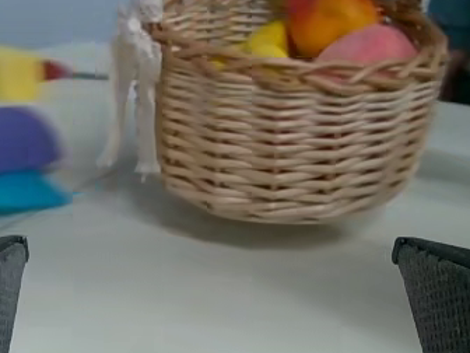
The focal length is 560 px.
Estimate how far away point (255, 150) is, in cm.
30.5
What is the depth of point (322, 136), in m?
0.298
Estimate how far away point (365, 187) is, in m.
0.320
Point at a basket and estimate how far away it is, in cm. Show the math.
Position in the image: (269, 140)
Edges: (155, 101), (435, 101)
Span in pixels = 435 − 155 = 280 px
True span ≈ 16.1 cm
Depth = focal length × true span ÷ span in pixels = 560 × 16.1 ÷ 280 = 32.2 cm
